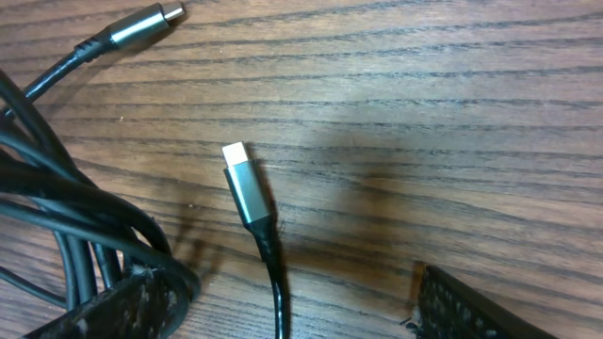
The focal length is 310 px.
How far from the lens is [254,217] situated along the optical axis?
4.29 inches

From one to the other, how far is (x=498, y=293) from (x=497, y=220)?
2.3cm

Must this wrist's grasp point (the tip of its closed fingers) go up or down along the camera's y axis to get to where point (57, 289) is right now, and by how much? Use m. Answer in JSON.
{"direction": "down", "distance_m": 0.018}

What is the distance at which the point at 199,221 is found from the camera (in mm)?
118

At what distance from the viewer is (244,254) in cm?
11.5

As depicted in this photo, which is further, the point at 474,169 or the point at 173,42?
the point at 173,42

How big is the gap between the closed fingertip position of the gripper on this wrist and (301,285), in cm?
1.8

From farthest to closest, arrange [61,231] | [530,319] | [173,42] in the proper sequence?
[173,42]
[530,319]
[61,231]

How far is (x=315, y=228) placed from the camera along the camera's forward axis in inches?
4.30

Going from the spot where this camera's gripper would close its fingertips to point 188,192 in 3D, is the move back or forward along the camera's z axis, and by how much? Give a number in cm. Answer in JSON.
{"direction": "forward", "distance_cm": 2.4}

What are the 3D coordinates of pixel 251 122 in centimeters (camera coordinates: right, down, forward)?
(-1.8, -1.7, 11.3)

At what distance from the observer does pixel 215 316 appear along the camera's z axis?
0.12 m

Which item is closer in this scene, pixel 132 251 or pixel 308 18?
pixel 132 251

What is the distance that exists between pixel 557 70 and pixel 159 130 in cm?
13.9

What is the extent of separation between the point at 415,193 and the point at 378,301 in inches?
1.56

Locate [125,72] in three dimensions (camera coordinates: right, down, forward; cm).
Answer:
(-7.1, -3.9, 12.4)

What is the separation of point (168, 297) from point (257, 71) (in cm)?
8.1

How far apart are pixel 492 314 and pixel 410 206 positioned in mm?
42

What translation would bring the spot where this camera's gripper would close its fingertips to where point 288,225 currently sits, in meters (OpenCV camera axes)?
(-0.003, -0.014, 0.016)

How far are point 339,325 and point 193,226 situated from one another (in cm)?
6.6

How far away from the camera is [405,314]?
0.10m

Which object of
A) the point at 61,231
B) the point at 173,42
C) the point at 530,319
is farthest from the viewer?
the point at 173,42

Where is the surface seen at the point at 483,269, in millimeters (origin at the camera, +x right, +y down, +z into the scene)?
(60, 33, 98)

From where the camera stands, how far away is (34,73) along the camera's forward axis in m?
0.13

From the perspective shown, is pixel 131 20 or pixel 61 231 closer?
pixel 61 231

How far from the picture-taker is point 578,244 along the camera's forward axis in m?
0.09

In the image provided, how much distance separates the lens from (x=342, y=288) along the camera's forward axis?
0.353 feet
